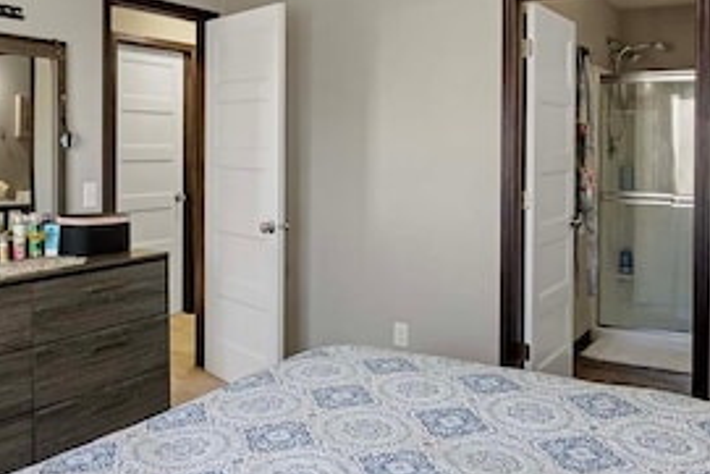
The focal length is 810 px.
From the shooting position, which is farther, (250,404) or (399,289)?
(399,289)

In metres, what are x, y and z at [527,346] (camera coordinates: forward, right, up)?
(3.99, 0.82, -0.52)

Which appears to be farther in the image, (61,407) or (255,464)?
(61,407)

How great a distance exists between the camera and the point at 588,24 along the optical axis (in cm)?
525

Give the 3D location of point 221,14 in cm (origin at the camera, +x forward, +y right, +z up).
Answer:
(464, -79, 131)

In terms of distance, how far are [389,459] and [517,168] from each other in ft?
7.89

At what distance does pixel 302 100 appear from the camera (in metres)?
4.44

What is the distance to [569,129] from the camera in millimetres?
4418

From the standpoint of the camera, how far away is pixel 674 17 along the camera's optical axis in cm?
594

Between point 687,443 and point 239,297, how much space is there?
282 cm

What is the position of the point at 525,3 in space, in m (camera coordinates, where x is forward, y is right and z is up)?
(3.86, 0.81, 1.12)

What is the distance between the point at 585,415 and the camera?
82.0 inches

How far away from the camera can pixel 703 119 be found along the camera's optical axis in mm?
3506

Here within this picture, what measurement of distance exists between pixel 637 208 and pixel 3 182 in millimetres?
4227

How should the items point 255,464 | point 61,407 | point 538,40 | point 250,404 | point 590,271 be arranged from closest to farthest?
point 255,464 < point 250,404 < point 61,407 < point 538,40 < point 590,271

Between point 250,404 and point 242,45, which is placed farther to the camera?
point 242,45

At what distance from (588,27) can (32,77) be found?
3.48 m

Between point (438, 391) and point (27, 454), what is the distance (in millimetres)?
1721

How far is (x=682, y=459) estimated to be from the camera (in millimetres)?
1812

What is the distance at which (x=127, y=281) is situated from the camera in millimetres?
3455

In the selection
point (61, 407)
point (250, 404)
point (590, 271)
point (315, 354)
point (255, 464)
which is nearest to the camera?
point (255, 464)

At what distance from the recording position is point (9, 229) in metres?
3.39

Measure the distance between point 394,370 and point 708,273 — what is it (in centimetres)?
179
